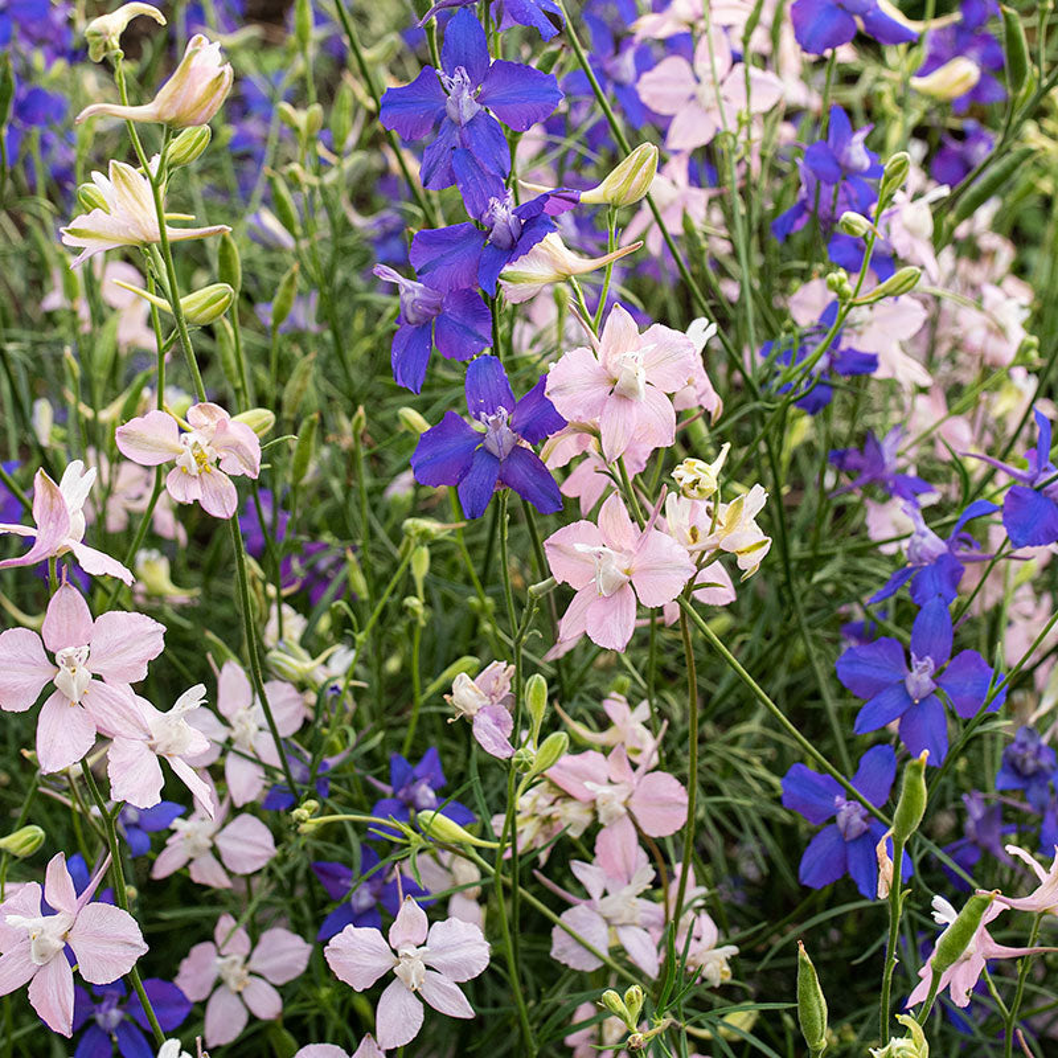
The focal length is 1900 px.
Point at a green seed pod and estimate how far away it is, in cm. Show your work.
Pixel: (910, 799)
Opposite edges: (901, 843), (923, 750)
Span in pixels = √((923 - 901)² + (843 - 750)²) = 96 px
Real span ≈ 1.8 cm
Depth = focal length · real span / span in pixels = 1900 · 1.8 / 96 = 35.6 cm
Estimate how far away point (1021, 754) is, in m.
0.481
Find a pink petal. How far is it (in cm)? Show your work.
Pixel: (105, 943)
Opposite edges: (102, 903), (109, 983)
Span in pixels = √((109 - 102)² + (983 - 903)²) = 80 px
Real span ≈ 1.6 cm
Depth = focal length · real span / span in pixels = 1900 · 1.6 / 80 = 38.0 cm
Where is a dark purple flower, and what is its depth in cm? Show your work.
Pixel: (468, 103)
Opposite edges: (405, 139), (532, 68)
Span in pixels = √((532 - 405)² + (139 - 68)²) = 145 px
Real span ≈ 2.9 cm
Depth = focal length · real span / span in pixels = 1900 · 2.9 / 145 = 38.0 cm
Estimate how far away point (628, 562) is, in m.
0.369
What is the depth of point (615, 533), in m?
0.371
